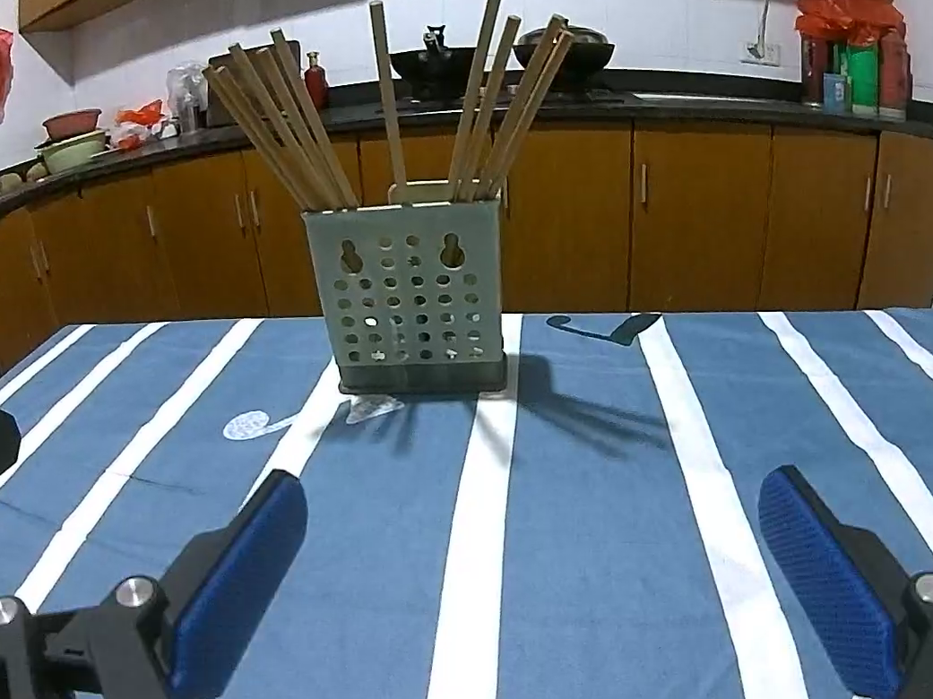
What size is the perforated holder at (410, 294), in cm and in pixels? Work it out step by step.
True span ≈ 12.8 cm
Edge pixels: (319, 292), (500, 284)
Span in pixels = √((500 - 319)² + (292 - 284)²) = 181 px
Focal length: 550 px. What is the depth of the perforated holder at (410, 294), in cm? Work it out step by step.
Distance = focal length · true span / span in pixels = 550 · 12.8 / 181 = 38.9 cm
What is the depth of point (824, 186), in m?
1.463
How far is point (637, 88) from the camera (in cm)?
186.4
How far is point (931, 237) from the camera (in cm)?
151.4
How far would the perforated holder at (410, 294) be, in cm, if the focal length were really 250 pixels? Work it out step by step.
Distance = focal length · true span / span in pixels = 250 · 12.8 / 181 = 17.7 cm
